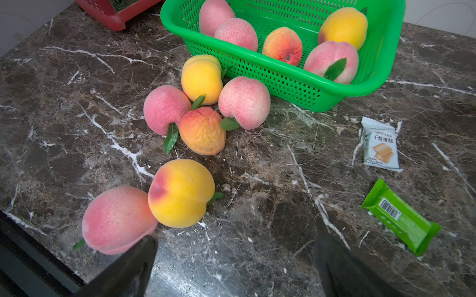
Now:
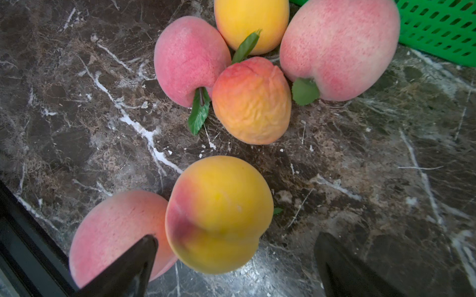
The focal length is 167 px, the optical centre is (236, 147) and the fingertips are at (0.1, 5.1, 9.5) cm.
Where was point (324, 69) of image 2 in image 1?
[236, 113]
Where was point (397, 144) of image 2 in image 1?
[286, 152]
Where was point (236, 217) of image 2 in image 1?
[192, 186]
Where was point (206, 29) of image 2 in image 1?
[176, 92]
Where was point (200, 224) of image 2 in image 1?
[170, 190]
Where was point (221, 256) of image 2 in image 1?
[184, 210]
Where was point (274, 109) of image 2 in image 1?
[213, 133]
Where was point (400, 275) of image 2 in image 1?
[291, 224]
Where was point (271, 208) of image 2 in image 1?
[212, 186]
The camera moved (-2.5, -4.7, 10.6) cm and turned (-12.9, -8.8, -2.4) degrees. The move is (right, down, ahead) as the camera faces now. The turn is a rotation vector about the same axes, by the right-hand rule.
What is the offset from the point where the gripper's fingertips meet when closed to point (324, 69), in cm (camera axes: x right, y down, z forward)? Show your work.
In image 1: (236, 113)
Lens distortion: small
Without the rotation = (236, 113) rotated by (12.9, 8.8, 2.4) degrees = (265, 71)
Parallax in x = 265 - 324 = -59 px
Pixels from centre = 265 - 236 = 29 px
Depth = (focal length * move right - pixels from centre * move ahead) / parallax = (167 * (-2.5) - 29 * 10.6) / (-59) = (-417.5 - 307.4) / (-59) = -724.9 / (-59) = 12.3 cm
Right of the camera ~ 6.4 cm
Down from the camera ~ -5.3 cm
Offset = (right, down, depth) - fingertips = (6.4, -5.3, 12.3) - (0.1, 5.1, 9.5) = (6.3, -10.4, 2.8) cm
Is that point where the fingertips would close? no
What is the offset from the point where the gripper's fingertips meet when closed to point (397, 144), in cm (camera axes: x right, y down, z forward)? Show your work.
In image 1: (286, 152)
Lens distortion: small
Without the rotation = (286, 152) rotated by (12.9, 8.8, 2.4) degrees = (317, 116)
Parallax in x = 317 - 397 = -80 px
Pixels from centre = 317 - 236 = 81 px
Depth = (focal length * move right - pixels from centre * move ahead) / parallax = (167 * (-2.5) - 81 * 10.6) / (-80) = (-417.5 - 858.6) / (-80) = -1276.1 / (-80) = 16.0 cm
Right of the camera = (x - centre x) * depth / focal length = (397 - 236) * 16.0 / 167 = 15.4 cm
Down from the camera = (y - centre y) * depth / focal length = (144 - 147) * 16.0 / 167 = -0.3 cm
Offset = (right, down, depth) - fingertips = (15.4, -0.3, 16.0) - (0.1, 5.1, 9.5) = (15.3, -5.4, 6.5) cm
Is that point where the fingertips would close? no
